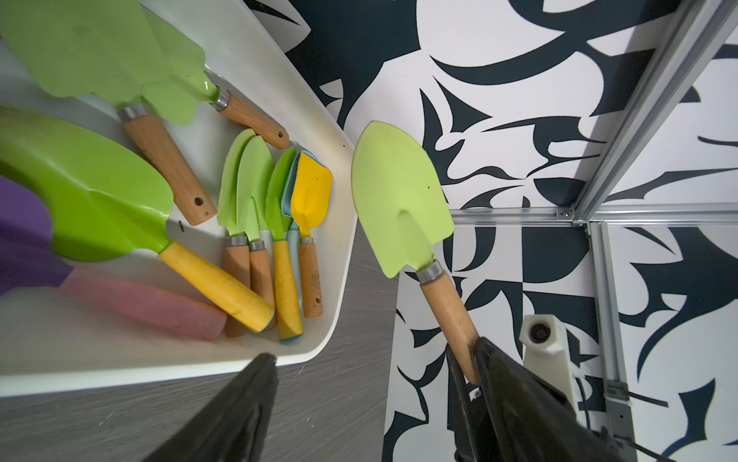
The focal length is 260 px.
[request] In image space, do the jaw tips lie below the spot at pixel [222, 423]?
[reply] No
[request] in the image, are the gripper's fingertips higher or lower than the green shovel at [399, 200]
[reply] Lower
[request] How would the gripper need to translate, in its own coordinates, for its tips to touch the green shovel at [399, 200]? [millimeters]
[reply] Right: 16 mm / up: 21 mm / forward: 102 mm
